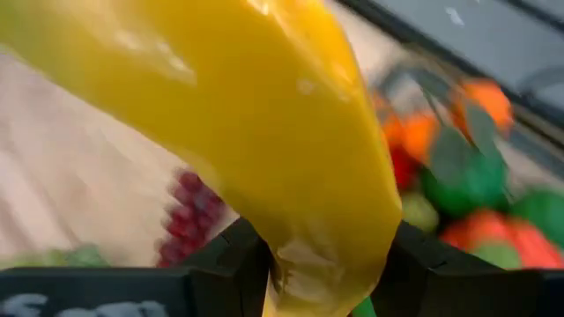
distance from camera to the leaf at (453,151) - 8.1 inches
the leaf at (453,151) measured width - 1.2 inches
